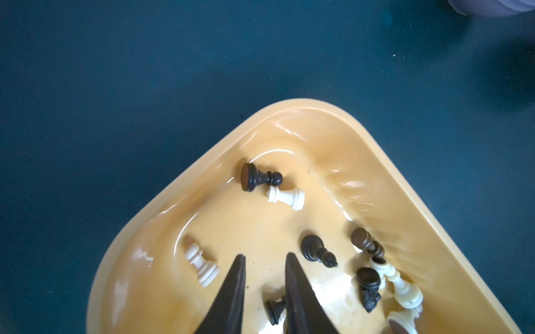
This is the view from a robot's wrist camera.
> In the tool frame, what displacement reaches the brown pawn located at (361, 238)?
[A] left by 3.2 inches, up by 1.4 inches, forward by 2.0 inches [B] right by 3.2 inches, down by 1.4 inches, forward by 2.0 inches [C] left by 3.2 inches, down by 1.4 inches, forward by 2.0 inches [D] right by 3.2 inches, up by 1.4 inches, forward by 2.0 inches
B
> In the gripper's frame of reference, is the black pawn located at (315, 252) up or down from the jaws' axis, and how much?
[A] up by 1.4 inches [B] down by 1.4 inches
B
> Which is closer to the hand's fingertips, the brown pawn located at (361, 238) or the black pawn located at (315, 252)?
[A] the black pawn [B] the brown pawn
A
